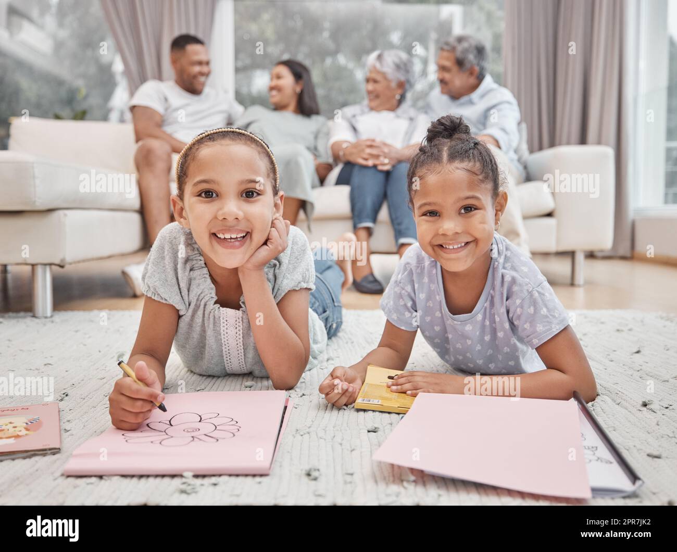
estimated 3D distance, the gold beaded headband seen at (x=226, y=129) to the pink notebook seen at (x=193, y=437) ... 0.5 meters.
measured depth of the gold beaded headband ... 1.4 meters.
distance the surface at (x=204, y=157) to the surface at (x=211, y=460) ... 0.5 meters.
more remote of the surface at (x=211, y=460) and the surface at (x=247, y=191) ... The surface at (x=247, y=191).
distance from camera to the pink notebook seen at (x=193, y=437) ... 1.2 meters.
